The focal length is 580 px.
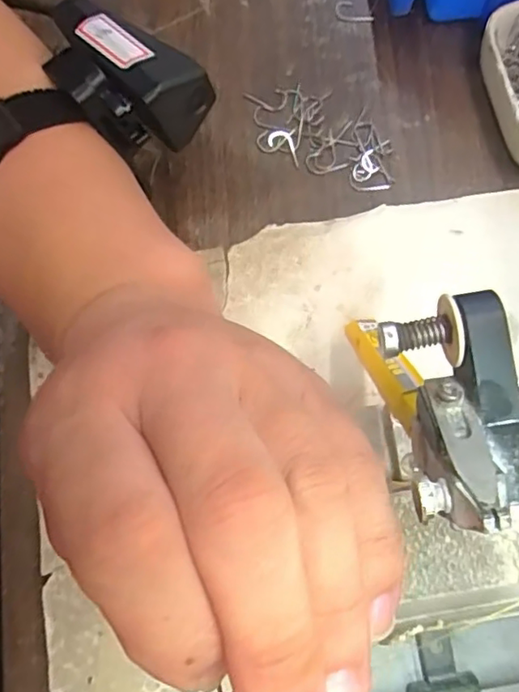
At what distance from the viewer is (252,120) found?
1.004 feet

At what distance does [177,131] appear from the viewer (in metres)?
0.247

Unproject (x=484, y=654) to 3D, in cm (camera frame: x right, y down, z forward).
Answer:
(9.5, 12.9, 23.2)

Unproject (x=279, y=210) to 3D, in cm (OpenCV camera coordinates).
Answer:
(1.3, -6.7, 29.2)

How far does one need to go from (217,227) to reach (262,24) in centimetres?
11.8

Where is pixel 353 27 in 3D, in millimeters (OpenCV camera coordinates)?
(53, -172, 312)

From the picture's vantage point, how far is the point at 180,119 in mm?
242

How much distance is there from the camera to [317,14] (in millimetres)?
317

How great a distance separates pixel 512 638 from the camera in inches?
9.15

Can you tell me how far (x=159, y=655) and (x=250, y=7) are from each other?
31.7cm

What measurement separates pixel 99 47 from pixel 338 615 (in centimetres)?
22.8

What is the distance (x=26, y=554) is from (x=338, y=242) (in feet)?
0.666

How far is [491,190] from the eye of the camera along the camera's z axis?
282 mm

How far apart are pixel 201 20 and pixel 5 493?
25.9 centimetres

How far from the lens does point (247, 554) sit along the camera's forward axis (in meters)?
0.106

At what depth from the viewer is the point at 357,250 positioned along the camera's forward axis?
0.281 metres

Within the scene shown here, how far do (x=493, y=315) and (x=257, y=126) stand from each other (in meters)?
0.201

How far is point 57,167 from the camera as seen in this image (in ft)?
0.752
